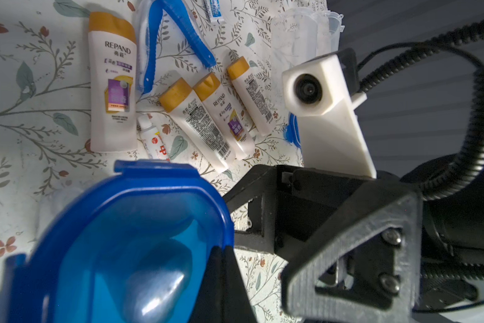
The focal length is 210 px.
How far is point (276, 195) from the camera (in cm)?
16.0
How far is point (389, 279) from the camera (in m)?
0.088
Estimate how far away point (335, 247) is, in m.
0.079
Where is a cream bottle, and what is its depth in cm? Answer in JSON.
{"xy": [223, 106], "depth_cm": 27.0}
